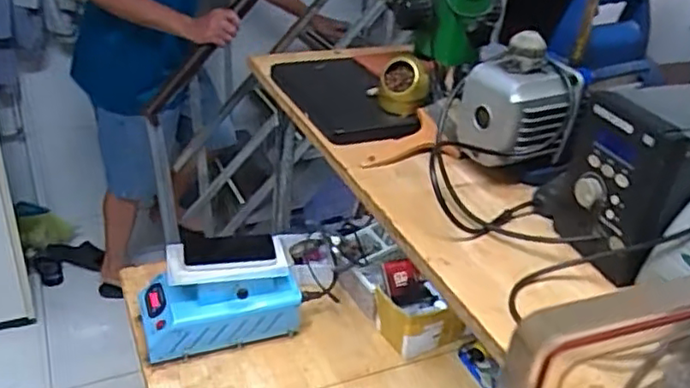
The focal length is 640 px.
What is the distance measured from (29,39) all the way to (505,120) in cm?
244.5

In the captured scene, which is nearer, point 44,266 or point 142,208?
point 142,208

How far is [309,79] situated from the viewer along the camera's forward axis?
1.113 m

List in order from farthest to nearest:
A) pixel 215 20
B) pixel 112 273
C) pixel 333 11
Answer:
pixel 112 273
pixel 333 11
pixel 215 20

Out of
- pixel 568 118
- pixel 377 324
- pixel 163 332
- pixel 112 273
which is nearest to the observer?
pixel 568 118

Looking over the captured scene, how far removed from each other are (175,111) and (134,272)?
99.4cm

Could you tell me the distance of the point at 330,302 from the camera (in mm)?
1164

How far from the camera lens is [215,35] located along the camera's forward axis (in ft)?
5.627

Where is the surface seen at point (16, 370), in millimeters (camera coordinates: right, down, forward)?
(-1113, 600, 2182)

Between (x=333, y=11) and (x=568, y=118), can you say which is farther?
(x=333, y=11)

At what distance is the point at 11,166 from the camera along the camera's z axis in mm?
2587

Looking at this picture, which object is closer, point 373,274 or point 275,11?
point 373,274

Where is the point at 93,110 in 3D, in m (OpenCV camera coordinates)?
(-0.916, -0.304, 2.346)

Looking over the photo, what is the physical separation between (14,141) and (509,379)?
267.3cm

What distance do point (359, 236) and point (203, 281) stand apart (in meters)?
0.336

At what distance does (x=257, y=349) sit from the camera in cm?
106.7

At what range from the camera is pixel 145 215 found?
7.715ft

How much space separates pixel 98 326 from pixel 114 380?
16.37 inches

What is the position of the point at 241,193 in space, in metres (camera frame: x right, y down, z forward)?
(-0.356, -0.001, 2.217)

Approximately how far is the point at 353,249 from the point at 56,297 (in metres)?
1.789

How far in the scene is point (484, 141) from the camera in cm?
72.6

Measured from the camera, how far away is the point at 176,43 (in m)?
1.878

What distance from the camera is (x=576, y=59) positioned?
0.726 metres
